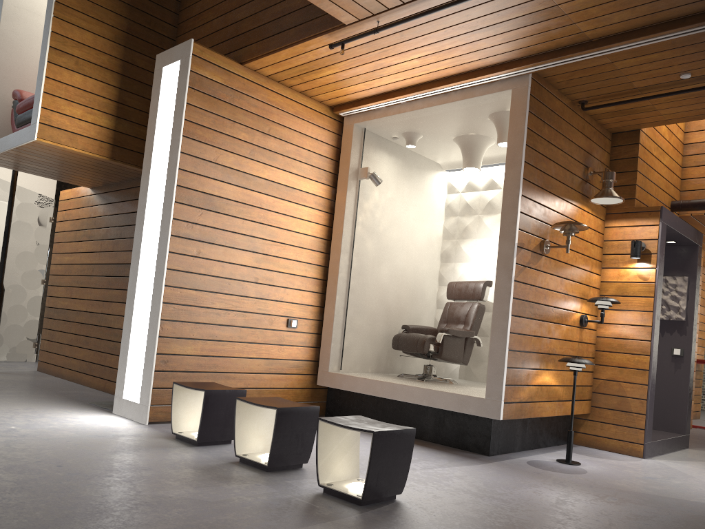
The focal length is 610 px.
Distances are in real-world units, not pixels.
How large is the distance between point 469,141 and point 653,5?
2.41 m

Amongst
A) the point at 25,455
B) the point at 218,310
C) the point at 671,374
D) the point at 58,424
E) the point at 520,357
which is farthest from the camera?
the point at 671,374

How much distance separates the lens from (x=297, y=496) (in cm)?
315

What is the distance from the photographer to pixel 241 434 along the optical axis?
12.6 feet

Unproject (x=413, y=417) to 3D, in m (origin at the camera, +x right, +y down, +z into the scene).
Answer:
(0.54, 1.08, 5.38)

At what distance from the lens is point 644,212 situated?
573 cm

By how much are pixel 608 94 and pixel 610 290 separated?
1.83 metres

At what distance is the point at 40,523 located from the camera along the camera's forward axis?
7.91 feet

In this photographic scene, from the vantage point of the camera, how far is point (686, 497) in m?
4.07

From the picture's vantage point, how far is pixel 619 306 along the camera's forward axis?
578cm

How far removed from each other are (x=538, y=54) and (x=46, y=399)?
16.5 feet

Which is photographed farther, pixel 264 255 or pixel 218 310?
pixel 264 255

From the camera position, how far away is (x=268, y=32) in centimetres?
503

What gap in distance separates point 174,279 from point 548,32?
3.31 meters

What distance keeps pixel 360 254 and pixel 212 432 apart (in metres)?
2.62

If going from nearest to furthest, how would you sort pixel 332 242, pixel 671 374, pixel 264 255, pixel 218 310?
1. pixel 218 310
2. pixel 264 255
3. pixel 332 242
4. pixel 671 374

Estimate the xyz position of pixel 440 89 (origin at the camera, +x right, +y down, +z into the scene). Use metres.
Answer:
(0.75, -1.75, 5.19)

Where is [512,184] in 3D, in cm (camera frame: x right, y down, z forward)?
(125, -86, 475)

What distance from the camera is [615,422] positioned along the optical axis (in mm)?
5688

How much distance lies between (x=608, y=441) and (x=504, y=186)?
2.69 meters

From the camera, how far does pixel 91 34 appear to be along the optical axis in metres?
5.48

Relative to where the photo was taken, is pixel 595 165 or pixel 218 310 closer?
pixel 218 310
